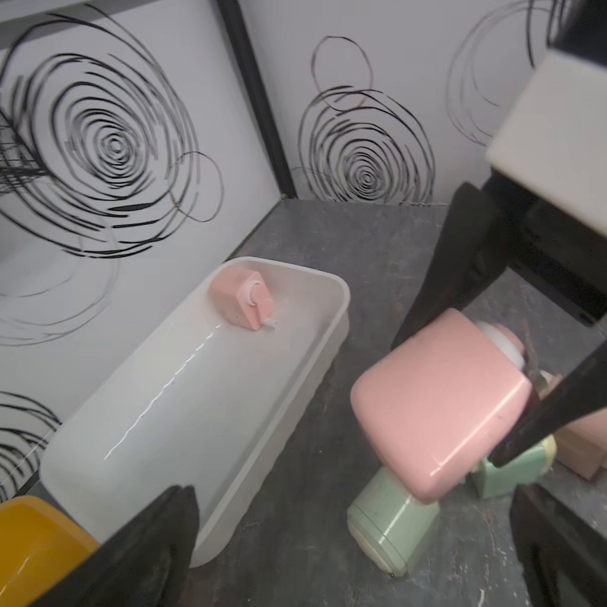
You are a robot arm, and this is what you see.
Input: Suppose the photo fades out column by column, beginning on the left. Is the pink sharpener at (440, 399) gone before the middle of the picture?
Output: no
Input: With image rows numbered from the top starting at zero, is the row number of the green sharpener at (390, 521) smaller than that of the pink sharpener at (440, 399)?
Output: no
